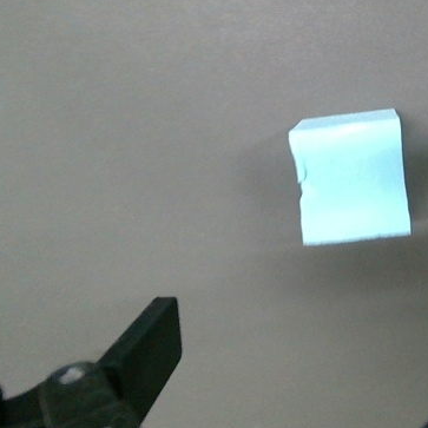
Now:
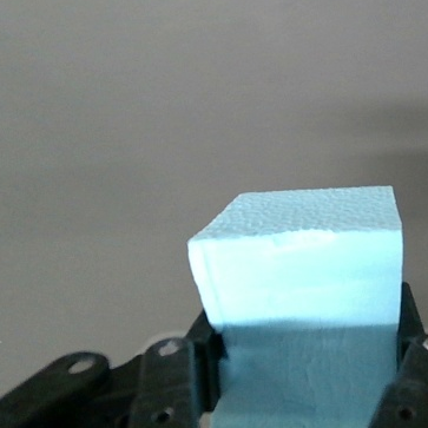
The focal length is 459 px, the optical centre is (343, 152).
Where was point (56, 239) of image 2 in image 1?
[91, 280]
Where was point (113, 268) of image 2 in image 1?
[183, 314]
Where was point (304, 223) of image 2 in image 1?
moved
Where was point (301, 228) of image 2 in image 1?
moved
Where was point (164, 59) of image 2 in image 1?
out of view
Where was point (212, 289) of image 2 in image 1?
moved
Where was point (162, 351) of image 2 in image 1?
on the gripper
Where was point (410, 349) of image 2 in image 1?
on the gripper
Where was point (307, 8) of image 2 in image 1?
out of view
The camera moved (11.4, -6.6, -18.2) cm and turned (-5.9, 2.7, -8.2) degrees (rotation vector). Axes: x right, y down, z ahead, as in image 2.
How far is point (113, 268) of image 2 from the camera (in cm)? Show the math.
In image 1: (183, 314)
Lens distortion: small
With the camera's turn undone = (183, 314) rotated by (5.9, -2.7, 8.2) degrees = (145, 240)
Parallax in x = 145 − 113 = 32 px
Pixels from centre = 145 − 343 = -198 px
Depth = (focal length × move right − pixels from centre × move ahead) ÷ parallax = (459 × 11.4 − (-198) × (-18.2)) ÷ 32 = (5232.6 − 3603.6) ÷ 32 = 1629 ÷ 32 = 50.9 cm
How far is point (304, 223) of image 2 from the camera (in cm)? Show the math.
In image 1: it moved, so can't triangulate
Depth ≈ 13.6 cm
